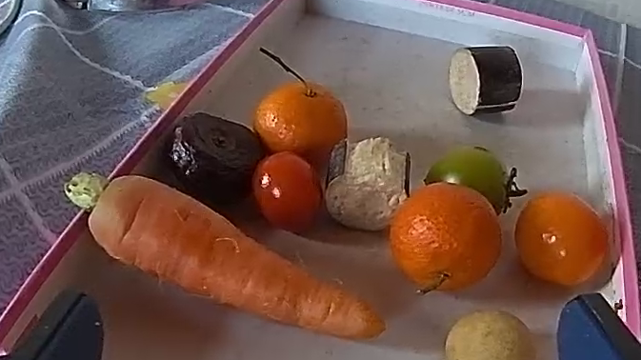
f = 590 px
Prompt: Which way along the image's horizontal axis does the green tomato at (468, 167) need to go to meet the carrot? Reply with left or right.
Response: Left.

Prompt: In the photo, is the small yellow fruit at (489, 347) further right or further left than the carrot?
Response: Right.

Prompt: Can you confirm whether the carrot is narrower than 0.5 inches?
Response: No.

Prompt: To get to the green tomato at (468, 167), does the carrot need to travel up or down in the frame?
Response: Up.

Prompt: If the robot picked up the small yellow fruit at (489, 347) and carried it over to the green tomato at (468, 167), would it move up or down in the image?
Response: Up.

